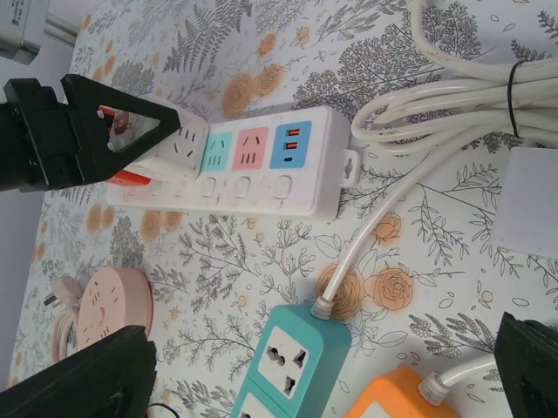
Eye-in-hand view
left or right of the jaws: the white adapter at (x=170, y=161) left
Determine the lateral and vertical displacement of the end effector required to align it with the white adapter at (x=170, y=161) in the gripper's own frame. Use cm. left: 13.2, down: 2.0
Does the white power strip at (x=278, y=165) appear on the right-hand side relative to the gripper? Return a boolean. False
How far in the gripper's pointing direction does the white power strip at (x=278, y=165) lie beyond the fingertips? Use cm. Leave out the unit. 18.6
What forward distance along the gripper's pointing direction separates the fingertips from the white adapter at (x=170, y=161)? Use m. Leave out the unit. 0.213
